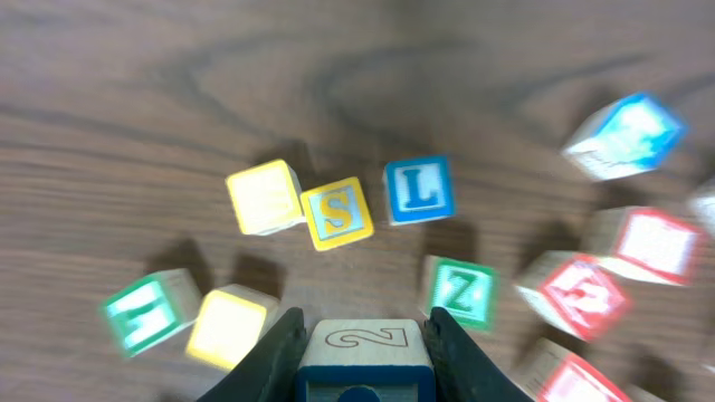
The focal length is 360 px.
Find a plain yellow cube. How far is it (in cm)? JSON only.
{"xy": [265, 198], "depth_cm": 18.0}
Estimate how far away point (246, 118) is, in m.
0.217
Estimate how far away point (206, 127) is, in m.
0.216
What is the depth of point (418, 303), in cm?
20.1
